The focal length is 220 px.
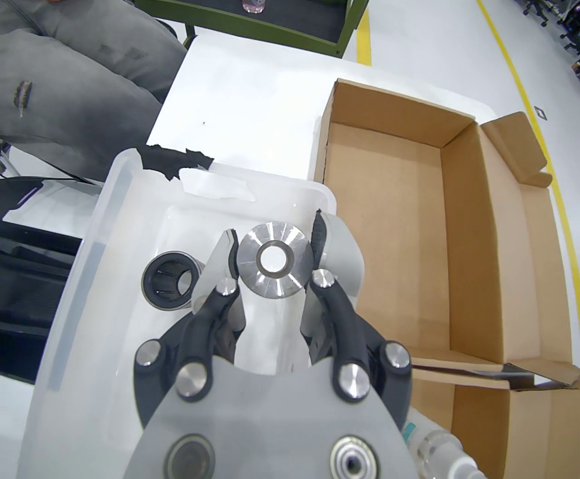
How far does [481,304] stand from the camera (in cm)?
23.5

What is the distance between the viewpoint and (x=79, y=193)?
49.9cm

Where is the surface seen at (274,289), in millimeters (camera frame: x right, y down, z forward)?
(-4, 29, 109)

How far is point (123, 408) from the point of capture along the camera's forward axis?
0.212m

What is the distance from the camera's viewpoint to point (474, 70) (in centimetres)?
144.3

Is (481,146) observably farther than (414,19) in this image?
No

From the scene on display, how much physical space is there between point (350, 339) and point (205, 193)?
0.711 ft

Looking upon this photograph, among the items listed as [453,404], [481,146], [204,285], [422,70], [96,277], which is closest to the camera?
[204,285]

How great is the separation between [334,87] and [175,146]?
0.232 m

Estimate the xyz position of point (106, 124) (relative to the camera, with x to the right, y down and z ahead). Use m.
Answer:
(-0.315, -0.190, 0.368)

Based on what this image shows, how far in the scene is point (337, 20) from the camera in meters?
0.708

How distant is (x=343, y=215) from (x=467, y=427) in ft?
0.950

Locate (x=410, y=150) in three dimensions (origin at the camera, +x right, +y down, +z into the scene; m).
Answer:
(0.204, -0.128, 0.337)

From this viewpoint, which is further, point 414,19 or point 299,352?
point 414,19

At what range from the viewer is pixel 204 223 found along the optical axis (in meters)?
0.275

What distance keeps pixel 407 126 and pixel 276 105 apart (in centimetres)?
20.7

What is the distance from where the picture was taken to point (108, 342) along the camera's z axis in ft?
0.737

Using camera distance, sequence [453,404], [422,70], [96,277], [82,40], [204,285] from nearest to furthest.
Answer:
[204,285], [96,277], [453,404], [82,40], [422,70]

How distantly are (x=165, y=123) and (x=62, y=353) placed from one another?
11.70 inches

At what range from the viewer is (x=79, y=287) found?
15.5 centimetres

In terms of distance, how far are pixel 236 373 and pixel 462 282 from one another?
0.319m

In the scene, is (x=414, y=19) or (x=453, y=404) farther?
(x=414, y=19)

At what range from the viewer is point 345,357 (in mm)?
62
